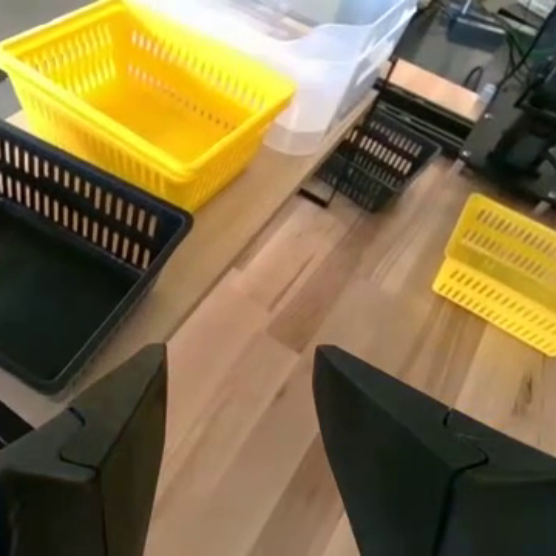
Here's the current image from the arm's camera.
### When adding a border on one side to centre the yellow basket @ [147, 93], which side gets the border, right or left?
Left.

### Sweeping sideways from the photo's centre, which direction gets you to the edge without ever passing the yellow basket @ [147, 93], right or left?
Right.

